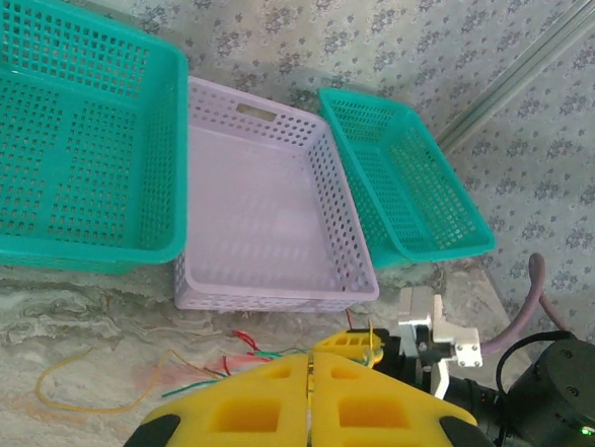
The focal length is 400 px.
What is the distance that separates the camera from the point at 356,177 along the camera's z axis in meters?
0.617

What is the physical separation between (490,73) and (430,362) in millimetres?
781

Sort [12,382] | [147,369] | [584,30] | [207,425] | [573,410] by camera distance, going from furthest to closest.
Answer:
[584,30], [147,369], [12,382], [573,410], [207,425]

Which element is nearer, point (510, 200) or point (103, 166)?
point (103, 166)

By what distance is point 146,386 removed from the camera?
0.403 metres

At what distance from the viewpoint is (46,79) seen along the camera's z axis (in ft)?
1.772

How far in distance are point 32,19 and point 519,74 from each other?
0.879 metres

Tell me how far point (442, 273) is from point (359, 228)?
27.3 cm

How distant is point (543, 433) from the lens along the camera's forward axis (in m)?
0.256

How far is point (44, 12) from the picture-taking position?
0.490m

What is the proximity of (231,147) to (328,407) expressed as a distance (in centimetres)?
61.6

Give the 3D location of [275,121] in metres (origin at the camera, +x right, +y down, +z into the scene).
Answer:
(-0.037, -0.170, 0.662)

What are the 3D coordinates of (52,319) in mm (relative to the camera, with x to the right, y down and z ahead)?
(-244, 96, 395)

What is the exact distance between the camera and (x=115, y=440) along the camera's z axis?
1.199 feet

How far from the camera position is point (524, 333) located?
80.8 cm

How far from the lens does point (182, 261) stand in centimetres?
41.8

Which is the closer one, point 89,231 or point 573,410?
point 573,410

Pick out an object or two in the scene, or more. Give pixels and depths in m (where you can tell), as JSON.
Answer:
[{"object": "lilac basket", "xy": [278, 286]}, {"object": "worktop", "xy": [75, 316], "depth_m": 0.406}]
